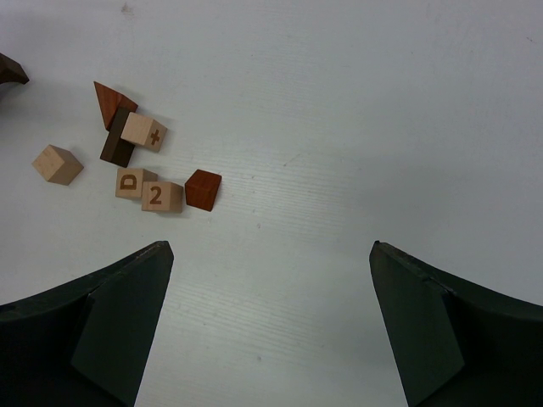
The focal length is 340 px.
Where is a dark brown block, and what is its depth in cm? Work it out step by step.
Pixel: (202, 186)
Opposite edges: (196, 206), (206, 171)
Size in the image = √((206 - 196)² + (206 - 171)²) = 36 px
True size ≈ 3.8 cm
Distance = focal length · true size / size in the image = 340 · 3.8 / 36 = 35.9 cm
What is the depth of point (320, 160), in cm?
34.0
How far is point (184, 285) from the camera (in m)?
0.348
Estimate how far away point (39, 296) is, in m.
0.085
